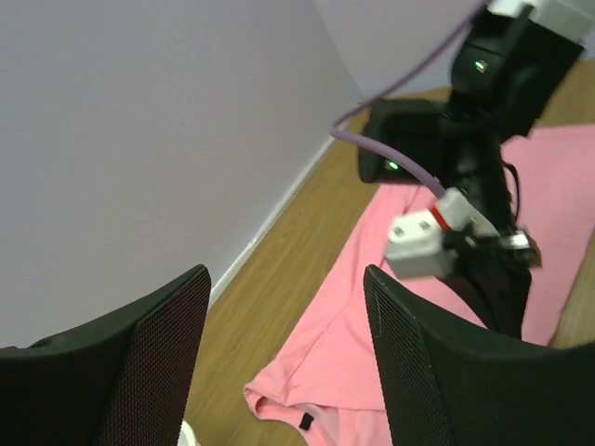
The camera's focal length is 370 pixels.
- Estimate how much forward motion is left before the fingertips come level with the pink fabric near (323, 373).
- 0.079 metres
- The pink fabric: left or right of the hand?
- right
